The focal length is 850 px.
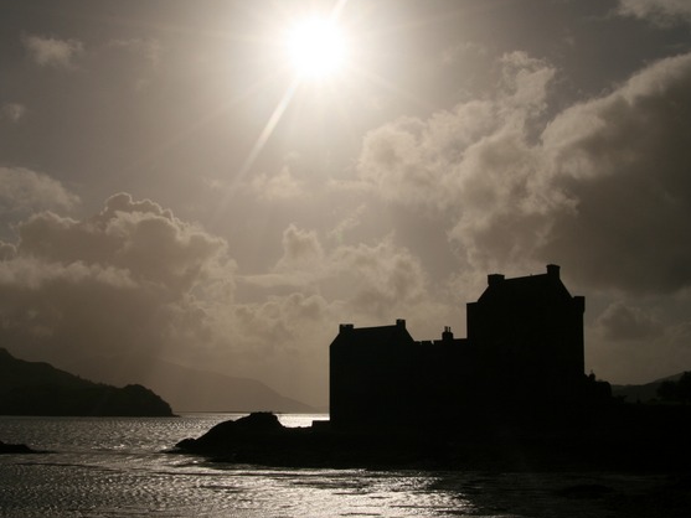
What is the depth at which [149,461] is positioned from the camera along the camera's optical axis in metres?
77.2

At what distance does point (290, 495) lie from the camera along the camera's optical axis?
4317 centimetres

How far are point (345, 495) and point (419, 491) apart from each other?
4.03m

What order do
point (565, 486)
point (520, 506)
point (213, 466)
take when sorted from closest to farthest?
point (520, 506)
point (565, 486)
point (213, 466)

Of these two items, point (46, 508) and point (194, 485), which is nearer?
point (46, 508)

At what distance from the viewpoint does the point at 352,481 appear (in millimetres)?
50854

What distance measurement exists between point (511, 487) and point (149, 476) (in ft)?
87.6

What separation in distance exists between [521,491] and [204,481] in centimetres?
2118

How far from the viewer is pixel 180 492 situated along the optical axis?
151ft

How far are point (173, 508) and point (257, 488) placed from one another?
10.1m

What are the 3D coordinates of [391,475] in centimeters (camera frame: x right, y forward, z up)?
(298, 5514, -1405)

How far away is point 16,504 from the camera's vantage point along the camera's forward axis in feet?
131

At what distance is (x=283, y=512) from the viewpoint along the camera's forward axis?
3517 cm

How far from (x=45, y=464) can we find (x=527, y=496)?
1935 inches

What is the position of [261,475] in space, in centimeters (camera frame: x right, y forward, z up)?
(-577, 5811, -1483)

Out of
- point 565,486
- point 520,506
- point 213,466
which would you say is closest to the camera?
point 520,506

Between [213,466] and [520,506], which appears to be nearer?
[520,506]

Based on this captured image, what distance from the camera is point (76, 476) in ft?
193

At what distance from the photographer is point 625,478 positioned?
1861 inches

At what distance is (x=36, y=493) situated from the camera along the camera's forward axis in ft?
150

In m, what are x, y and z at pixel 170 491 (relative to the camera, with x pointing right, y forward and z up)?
(-9.62, 46.65, -12.81)

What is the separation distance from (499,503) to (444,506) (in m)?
2.38
